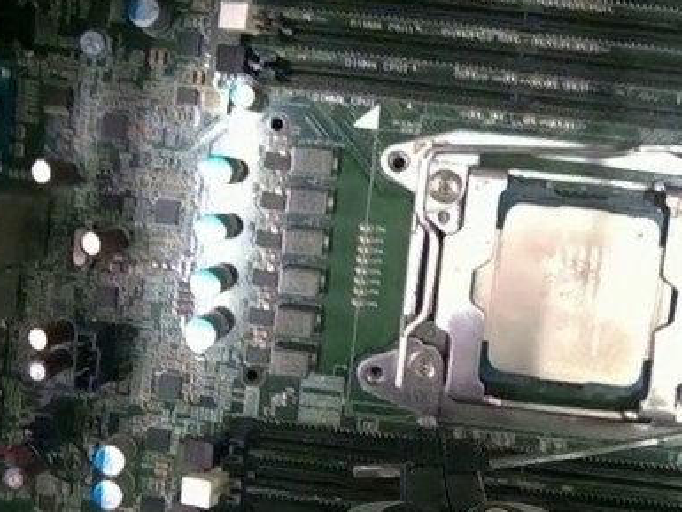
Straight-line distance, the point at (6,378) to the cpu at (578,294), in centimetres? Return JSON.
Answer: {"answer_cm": 15.4}
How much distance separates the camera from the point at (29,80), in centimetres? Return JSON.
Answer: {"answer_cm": 18.9}
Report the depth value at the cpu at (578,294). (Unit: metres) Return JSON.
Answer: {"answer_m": 0.172}
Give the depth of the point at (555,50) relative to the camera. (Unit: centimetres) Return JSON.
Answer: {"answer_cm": 17.1}
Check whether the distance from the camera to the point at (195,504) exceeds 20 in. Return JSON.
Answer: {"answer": false}
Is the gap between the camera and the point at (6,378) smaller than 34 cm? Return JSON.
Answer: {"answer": true}
